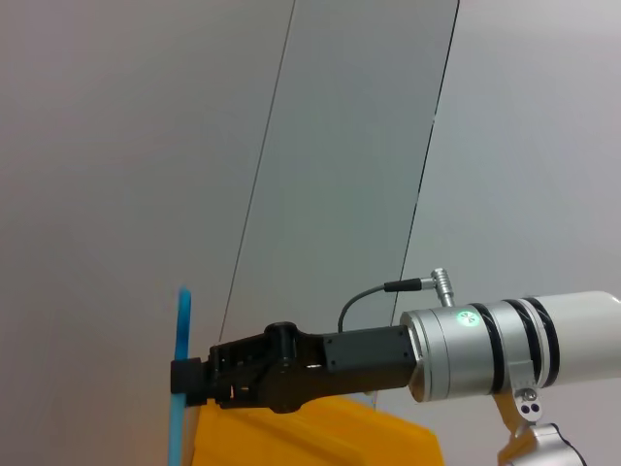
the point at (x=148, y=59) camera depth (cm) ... 46.1
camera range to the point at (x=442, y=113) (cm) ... 91.4
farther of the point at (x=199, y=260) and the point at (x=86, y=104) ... point at (x=199, y=260)
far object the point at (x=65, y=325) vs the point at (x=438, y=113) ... point at (x=438, y=113)
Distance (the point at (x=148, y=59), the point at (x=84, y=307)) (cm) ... 19.6
